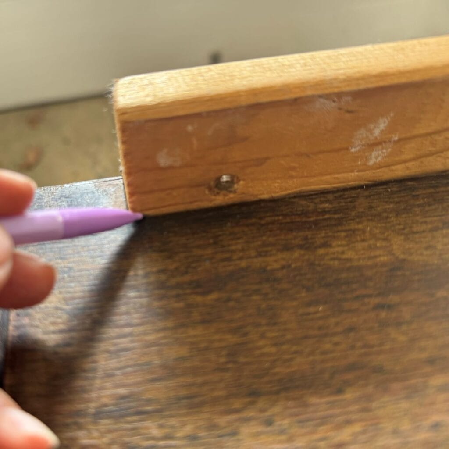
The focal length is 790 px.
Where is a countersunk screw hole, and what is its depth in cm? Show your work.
Pixel: (225, 184)
Edge pixels: (212, 187), (238, 180)
Size in pixels = √((238 − 212)² + (187 − 180)²) = 27 px
Actual size ≈ 1.0 cm
Distance = focal length × actual size ÷ size in pixels = 790 × 1.0 ÷ 27 = 29.3 cm
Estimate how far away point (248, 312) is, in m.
0.283
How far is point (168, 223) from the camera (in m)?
0.302
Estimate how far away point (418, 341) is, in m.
0.278
